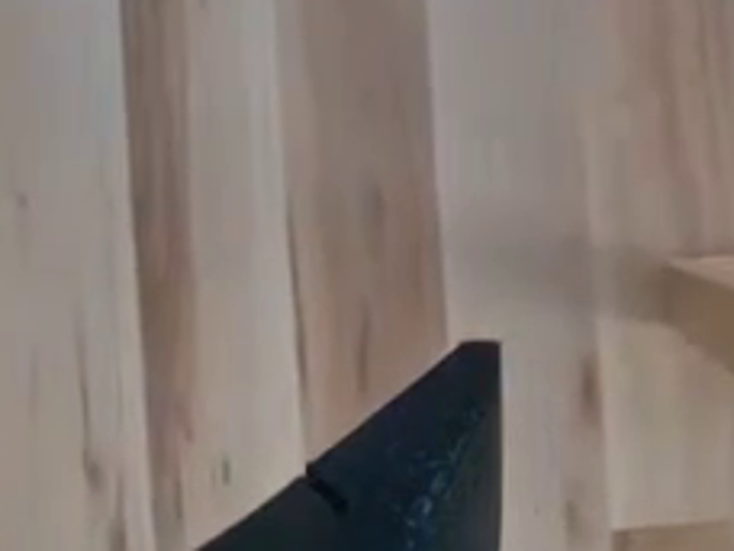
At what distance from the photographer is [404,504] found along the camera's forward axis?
2.79 inches

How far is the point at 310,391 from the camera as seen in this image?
0.314 m

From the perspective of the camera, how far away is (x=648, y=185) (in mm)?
298

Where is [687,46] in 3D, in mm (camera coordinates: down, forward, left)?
(-67, 295, -95)

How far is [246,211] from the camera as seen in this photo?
0.313 meters

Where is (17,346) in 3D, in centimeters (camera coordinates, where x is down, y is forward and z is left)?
(2.0, 32.3, 9.7)

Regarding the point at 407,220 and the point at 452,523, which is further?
the point at 407,220

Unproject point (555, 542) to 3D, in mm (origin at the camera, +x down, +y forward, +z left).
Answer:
(79, 308, -56)

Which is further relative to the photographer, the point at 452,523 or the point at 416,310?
the point at 416,310

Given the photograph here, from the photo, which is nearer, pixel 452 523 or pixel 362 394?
pixel 452 523

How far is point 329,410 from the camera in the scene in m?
0.314

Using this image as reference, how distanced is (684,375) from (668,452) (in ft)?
0.077

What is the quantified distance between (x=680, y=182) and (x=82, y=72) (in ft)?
0.579

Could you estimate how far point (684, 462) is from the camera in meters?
0.302

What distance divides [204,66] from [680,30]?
0.458 ft

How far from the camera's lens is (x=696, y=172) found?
0.296 m

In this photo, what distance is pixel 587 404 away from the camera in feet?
1.000

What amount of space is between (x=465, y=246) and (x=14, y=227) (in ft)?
0.424

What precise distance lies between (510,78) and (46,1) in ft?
0.443

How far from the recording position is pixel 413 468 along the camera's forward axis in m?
0.076

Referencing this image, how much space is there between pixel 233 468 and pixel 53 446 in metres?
0.052
